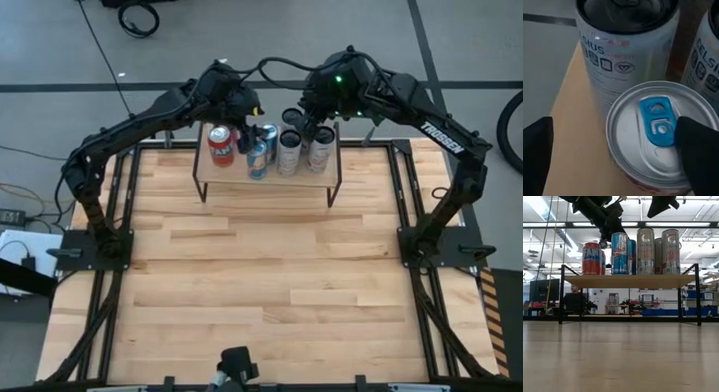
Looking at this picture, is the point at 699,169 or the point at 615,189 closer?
the point at 699,169

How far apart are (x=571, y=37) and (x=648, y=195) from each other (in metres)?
1.580

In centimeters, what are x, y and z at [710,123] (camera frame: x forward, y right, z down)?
(11.6, 4.0, 1.1)

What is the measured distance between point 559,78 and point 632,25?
1.389m

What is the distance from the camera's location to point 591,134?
25.3cm

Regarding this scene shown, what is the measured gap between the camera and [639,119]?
0.117 metres

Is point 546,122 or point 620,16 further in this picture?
point 620,16

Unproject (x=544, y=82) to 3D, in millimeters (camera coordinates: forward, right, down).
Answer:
(1440, -456, -94)

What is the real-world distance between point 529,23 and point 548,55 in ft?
1.126

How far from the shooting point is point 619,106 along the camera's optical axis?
11.9 centimetres

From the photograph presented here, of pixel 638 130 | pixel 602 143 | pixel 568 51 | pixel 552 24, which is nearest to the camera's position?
pixel 638 130

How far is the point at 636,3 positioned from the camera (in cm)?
12.5

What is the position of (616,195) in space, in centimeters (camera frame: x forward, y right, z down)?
(22.5, -0.4, 8.6)

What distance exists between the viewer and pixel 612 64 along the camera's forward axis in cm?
13.2

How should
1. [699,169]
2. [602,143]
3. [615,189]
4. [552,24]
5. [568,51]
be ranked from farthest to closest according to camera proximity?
[552,24], [568,51], [602,143], [615,189], [699,169]

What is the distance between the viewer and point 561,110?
0.266m

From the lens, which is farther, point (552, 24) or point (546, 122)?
point (552, 24)

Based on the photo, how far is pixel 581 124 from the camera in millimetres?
258

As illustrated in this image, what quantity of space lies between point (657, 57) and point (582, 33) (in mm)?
41

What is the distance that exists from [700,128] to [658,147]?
22 mm

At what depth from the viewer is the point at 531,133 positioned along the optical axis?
0.083 meters

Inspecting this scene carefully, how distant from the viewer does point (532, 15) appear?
1.723 m

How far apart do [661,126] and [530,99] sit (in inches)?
54.40
